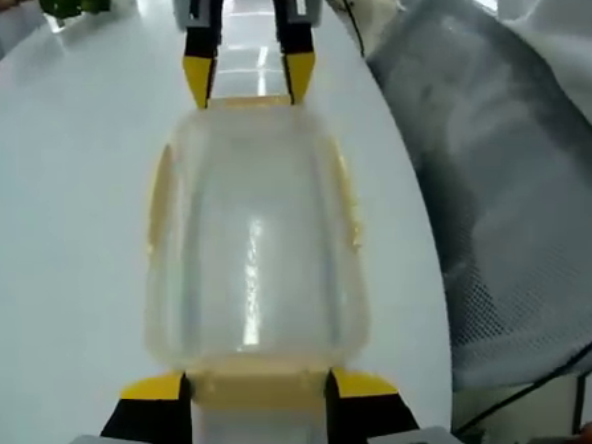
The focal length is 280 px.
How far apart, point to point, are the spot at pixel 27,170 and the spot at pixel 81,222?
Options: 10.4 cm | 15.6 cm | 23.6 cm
15.6 cm
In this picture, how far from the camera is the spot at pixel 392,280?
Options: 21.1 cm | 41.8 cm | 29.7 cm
21.1 cm
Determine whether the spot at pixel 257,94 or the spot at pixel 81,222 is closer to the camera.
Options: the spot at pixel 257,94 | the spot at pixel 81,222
the spot at pixel 81,222
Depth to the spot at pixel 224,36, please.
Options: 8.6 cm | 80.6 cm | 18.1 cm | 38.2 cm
38.2 cm
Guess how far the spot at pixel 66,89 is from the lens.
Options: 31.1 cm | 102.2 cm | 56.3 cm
31.1 cm
